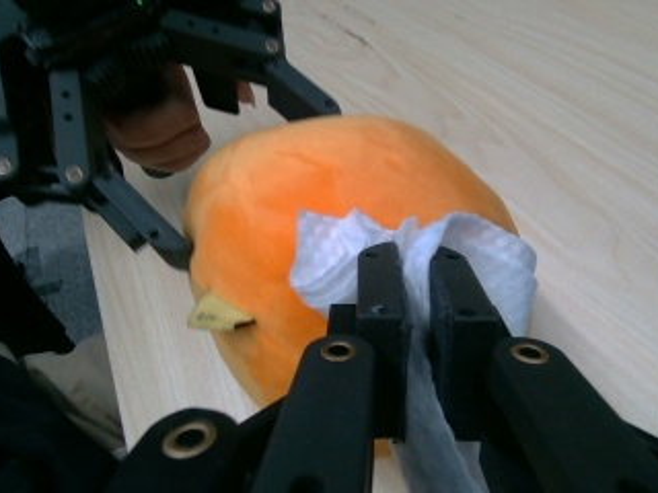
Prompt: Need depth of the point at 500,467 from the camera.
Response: 66 mm

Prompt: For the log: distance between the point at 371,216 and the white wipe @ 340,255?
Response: 17 mm

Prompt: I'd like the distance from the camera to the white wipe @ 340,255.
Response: 110 mm

